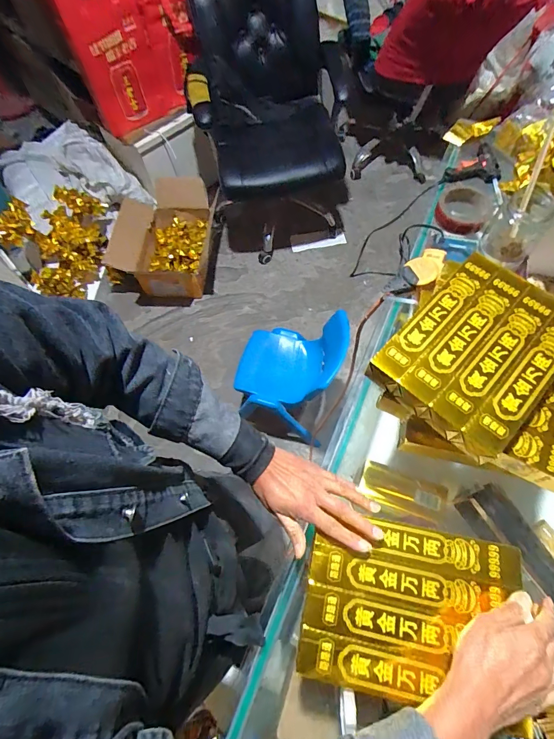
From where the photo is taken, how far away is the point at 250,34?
52.80 inches

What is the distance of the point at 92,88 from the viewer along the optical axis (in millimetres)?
1677

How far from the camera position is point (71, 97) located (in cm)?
192.0

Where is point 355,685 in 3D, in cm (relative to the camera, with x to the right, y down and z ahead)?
(7.9, 32.0, 37.3)

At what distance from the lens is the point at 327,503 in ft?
1.433

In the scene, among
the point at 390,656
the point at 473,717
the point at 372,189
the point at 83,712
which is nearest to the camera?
the point at 83,712

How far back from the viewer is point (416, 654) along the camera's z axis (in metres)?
0.383

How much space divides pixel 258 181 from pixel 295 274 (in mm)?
434

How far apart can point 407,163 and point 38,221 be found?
1640 mm

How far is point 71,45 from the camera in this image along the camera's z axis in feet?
5.295

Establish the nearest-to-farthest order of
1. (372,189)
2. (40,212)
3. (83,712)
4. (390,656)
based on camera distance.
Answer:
(83,712) < (390,656) < (40,212) < (372,189)

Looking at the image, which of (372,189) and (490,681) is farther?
(372,189)

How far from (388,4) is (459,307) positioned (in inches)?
72.93

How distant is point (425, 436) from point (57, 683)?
1.472ft

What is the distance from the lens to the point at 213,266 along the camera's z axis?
1.721 m

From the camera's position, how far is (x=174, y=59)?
5.299 ft

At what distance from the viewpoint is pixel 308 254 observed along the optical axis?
5.722 feet

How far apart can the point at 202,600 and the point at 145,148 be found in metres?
1.738

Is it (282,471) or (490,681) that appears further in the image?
(282,471)

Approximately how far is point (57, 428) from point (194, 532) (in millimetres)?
204

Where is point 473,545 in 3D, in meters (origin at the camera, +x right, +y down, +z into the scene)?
(0.226, 0.203, 0.423)

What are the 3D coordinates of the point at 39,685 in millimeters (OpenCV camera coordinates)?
(-129, 171, 199)

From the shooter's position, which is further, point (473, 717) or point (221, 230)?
point (221, 230)
